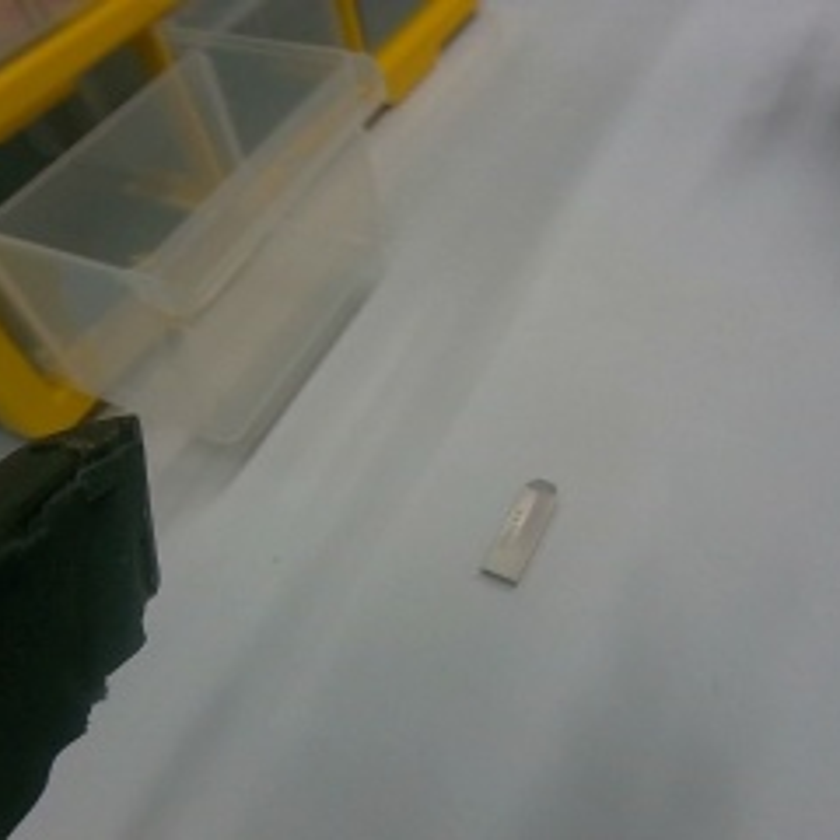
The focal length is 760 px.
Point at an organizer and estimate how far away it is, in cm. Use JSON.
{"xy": [169, 267], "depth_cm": 19.6}
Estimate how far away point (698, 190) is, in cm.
34.8
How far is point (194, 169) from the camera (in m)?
0.292
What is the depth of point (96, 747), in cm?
22.3
